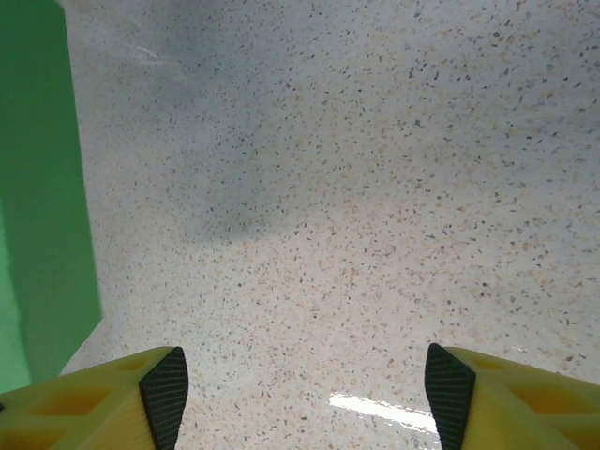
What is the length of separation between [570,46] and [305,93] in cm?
16.0

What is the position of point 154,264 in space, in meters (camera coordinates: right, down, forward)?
(-0.152, 0.037, 0.377)

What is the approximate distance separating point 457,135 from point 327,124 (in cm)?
9.0

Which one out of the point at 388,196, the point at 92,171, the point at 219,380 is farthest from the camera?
the point at 92,171

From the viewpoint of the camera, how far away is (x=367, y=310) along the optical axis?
0.761 ft

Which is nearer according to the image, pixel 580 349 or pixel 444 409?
pixel 444 409

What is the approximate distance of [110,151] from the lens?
45.0 centimetres

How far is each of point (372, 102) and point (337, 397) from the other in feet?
0.640

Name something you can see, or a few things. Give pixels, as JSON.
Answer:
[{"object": "paper", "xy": [37, 187]}]

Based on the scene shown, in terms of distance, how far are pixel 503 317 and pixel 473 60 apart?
0.459ft

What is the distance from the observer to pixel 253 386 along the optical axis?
287 mm

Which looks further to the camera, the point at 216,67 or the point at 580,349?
the point at 216,67

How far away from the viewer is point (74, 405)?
7.0 cm

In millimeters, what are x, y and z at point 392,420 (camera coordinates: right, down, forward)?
(55, 115, 218)

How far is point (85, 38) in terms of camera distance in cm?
51.3

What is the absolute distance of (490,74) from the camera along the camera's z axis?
19.7 cm

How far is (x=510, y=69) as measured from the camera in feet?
0.626

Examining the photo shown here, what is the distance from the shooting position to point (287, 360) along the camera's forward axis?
0.268m
